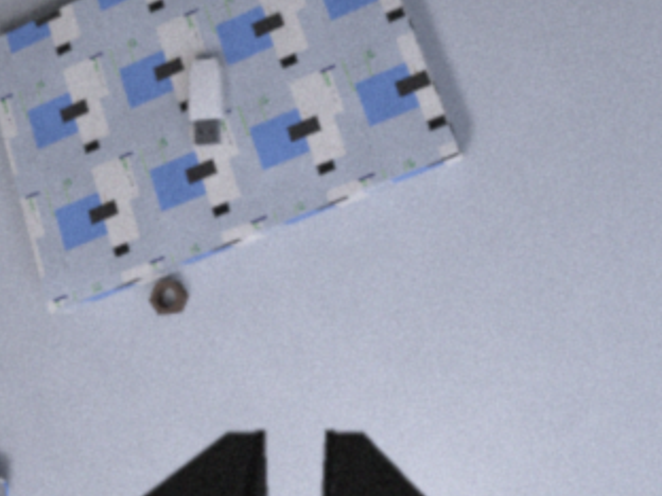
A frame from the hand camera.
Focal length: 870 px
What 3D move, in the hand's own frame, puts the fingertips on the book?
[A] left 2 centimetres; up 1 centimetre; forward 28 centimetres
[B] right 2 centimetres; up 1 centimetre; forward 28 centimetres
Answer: A
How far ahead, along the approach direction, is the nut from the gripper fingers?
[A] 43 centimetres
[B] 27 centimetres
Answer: B
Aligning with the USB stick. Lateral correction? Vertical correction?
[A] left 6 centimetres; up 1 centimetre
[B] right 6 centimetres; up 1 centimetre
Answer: A
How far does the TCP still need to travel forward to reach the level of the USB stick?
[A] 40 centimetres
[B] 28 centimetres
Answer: B
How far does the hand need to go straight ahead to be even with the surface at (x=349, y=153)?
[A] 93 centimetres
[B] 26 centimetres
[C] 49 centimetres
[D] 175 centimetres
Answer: B
